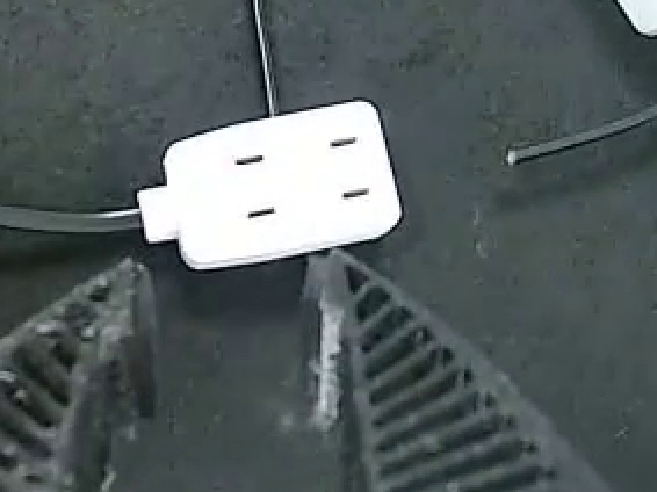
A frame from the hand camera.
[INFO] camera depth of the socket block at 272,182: 23.4 centimeters
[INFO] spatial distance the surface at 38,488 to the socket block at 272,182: 14.6 centimeters
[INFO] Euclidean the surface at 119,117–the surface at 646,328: 14.3 centimeters
